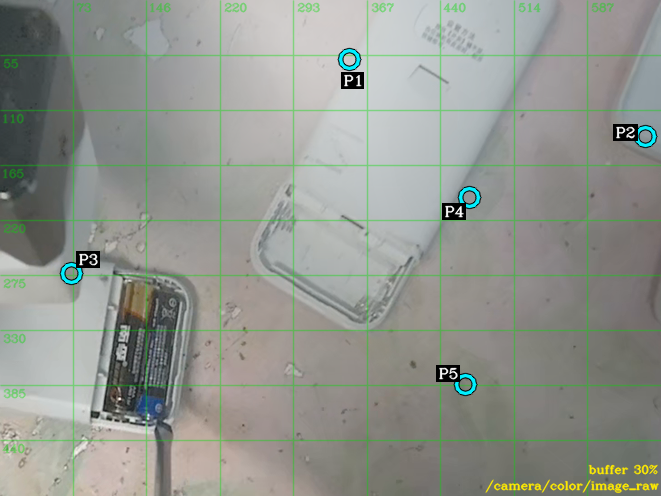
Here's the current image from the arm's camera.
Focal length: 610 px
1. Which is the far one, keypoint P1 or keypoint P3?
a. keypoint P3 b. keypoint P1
b
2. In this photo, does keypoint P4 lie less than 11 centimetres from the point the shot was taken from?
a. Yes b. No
b
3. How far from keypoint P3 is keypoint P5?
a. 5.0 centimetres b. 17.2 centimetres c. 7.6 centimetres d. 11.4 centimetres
b
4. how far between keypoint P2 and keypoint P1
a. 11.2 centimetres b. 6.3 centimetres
a
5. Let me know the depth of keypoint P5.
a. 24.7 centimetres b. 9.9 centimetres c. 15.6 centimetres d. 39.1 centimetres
a
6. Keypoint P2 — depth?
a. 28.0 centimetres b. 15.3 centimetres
a
